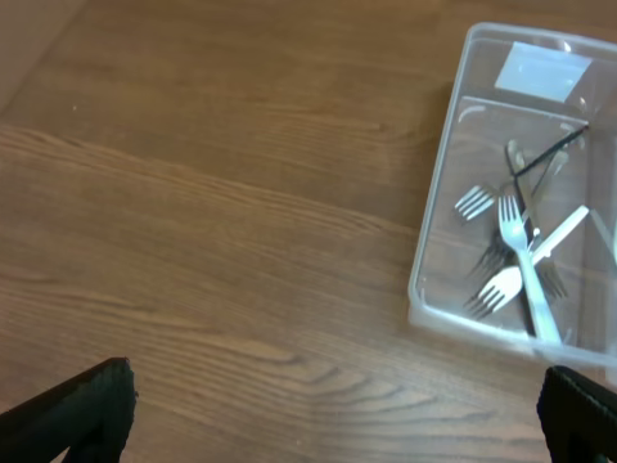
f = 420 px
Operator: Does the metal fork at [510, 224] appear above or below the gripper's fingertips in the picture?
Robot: In the picture, the metal fork at [510, 224] is above the gripper's fingertips.
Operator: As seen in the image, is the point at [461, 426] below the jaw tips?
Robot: Yes.
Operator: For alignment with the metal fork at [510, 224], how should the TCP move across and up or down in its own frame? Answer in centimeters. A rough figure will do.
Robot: Shift 17 cm right and 11 cm down.
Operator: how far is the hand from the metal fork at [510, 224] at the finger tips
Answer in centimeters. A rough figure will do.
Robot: It's 37 cm.
